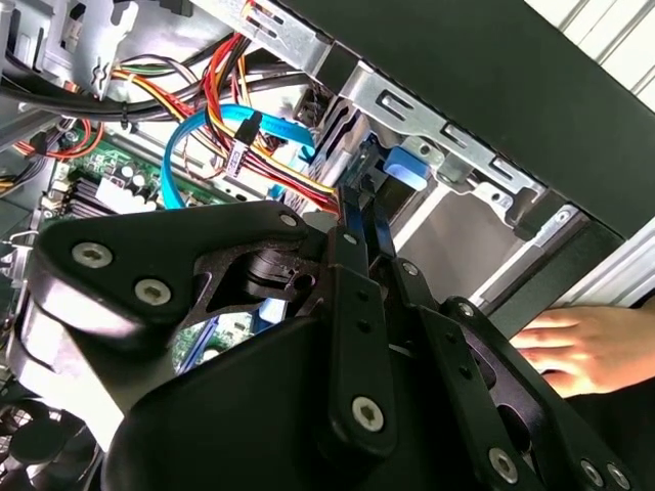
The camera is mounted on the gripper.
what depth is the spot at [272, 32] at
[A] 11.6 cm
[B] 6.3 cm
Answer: [A]
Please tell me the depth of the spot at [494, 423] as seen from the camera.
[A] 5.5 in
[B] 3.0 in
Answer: [B]
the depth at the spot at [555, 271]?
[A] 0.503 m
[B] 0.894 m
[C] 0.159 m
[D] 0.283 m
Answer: [C]
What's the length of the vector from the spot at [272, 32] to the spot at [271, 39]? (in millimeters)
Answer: 2 mm
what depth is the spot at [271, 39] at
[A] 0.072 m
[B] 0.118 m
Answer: [B]
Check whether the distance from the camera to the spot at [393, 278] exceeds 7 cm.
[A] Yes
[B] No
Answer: [A]
